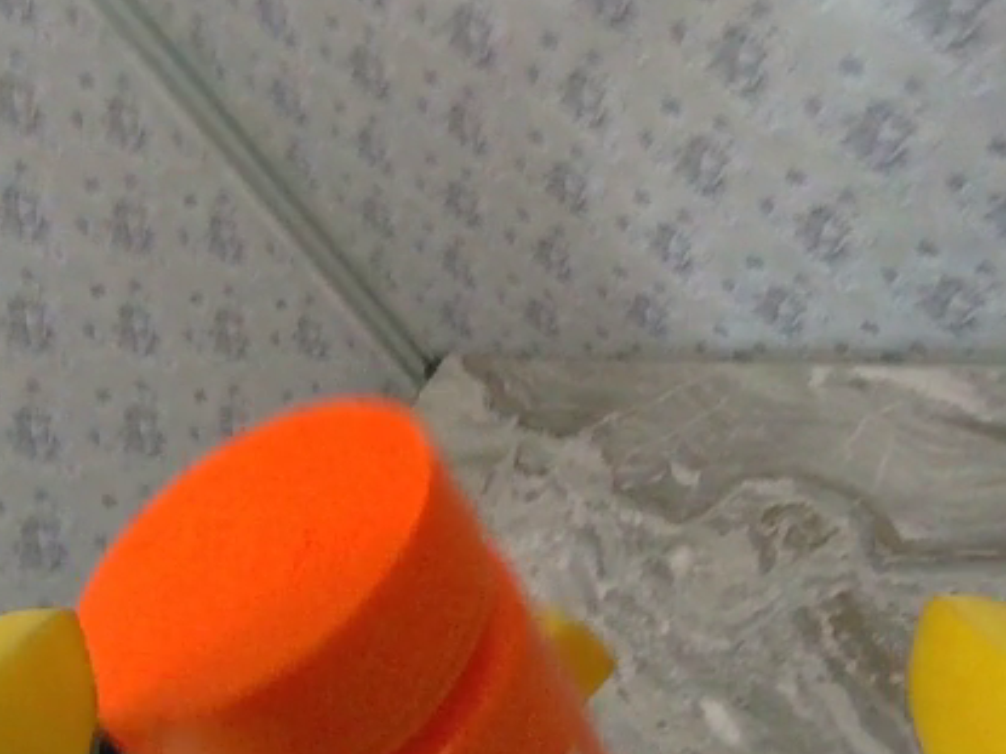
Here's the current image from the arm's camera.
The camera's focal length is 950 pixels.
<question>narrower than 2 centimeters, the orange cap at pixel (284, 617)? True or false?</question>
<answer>false</answer>
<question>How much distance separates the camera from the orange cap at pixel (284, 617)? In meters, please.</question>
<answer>About 0.099 meters.</answer>
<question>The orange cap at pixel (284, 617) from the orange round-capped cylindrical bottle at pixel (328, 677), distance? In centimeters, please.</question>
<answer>roughly 0.8 centimeters</answer>
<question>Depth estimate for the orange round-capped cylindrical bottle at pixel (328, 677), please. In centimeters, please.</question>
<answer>9.6 centimeters or so.</answer>
